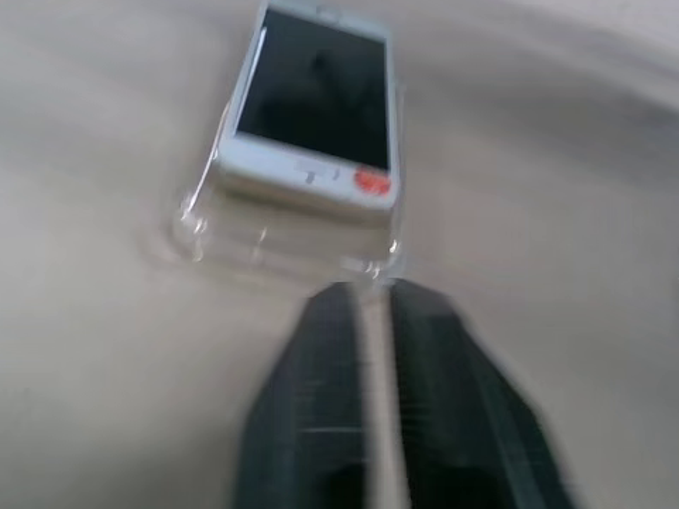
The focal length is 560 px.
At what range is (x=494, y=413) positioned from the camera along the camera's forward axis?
0.067 meters

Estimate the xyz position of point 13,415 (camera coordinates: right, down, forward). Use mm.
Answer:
(-63, 31, 103)

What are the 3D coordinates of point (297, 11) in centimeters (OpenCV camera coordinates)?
(-1.9, -10.8, 24.9)

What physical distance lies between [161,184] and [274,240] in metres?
0.039

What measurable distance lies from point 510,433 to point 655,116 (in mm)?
296

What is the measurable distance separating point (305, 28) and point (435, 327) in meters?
0.193

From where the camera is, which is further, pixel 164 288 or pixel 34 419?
pixel 164 288

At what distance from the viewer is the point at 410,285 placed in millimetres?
92

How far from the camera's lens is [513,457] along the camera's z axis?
0.063m

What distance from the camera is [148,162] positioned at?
0.171 m

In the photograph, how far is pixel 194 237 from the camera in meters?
0.153

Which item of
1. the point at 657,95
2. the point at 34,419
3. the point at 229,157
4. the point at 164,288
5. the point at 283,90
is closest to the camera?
the point at 34,419

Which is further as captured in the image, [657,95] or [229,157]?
[657,95]

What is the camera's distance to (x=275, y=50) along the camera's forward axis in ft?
0.712

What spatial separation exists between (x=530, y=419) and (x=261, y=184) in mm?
113

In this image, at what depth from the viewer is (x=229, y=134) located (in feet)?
0.560

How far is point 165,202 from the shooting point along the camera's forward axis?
0.161 metres

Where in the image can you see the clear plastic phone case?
[274,227]
